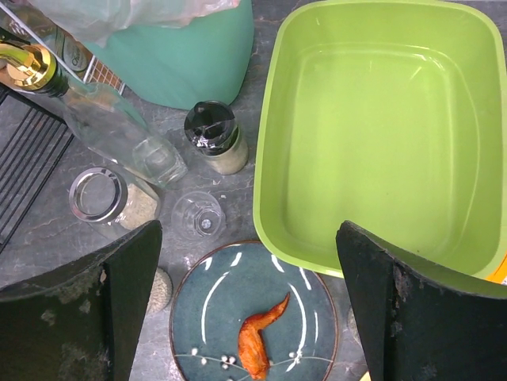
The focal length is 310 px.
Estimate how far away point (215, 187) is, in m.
0.46
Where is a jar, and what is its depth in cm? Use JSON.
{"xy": [214, 131], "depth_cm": 35.6}
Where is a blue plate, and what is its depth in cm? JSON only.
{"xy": [238, 281], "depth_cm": 41.6}
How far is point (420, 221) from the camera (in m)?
0.41
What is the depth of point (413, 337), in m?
0.08
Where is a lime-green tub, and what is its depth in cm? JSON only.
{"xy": [383, 123], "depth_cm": 44.7}
